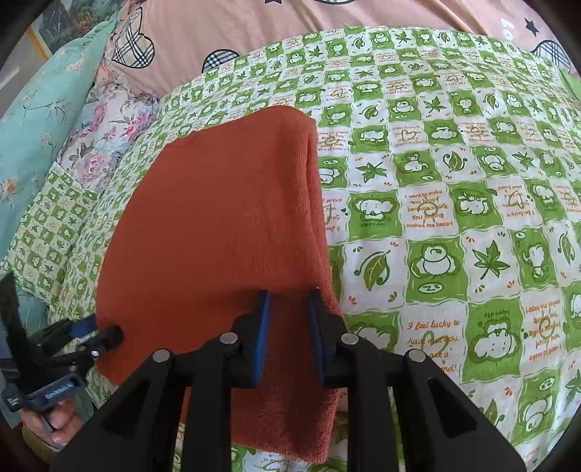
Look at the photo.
Query: Point to the green-and-white checked bed cover.
Result: 435,174
Query: How far apart, point to point, are pixel 473,196 and pixel 384,82 (cm)? Round it.
Result: 20 cm
